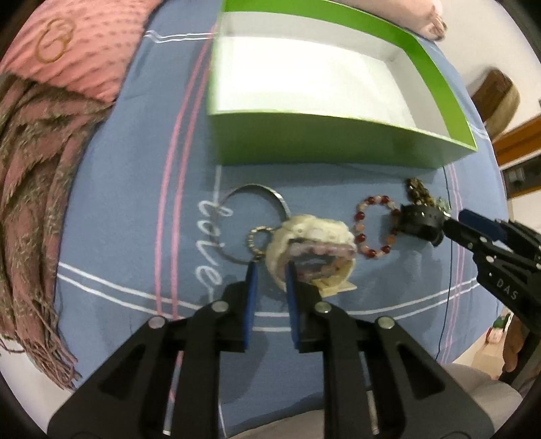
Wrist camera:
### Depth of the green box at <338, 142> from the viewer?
13.4 cm

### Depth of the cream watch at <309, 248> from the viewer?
11.4 cm

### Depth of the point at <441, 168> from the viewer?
20.4 cm

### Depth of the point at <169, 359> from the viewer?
5.4 cm

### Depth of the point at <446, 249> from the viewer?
18.5 cm

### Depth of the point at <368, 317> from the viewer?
15.8 cm

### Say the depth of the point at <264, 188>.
16.0 cm

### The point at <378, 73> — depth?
21.1 cm

